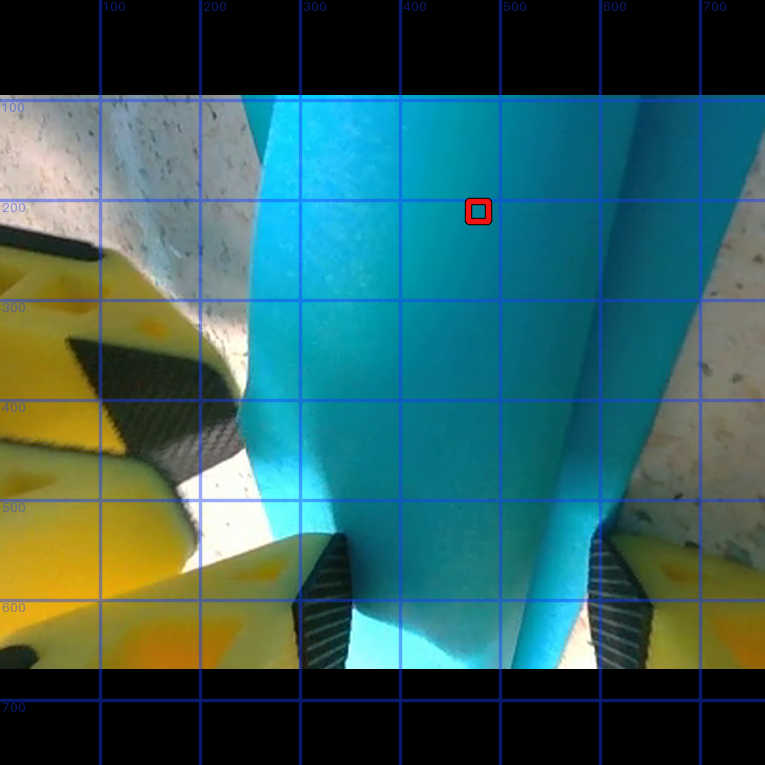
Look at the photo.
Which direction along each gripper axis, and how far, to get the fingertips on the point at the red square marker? right by 0.000 m, up by 0.050 m, back by 0.007 m
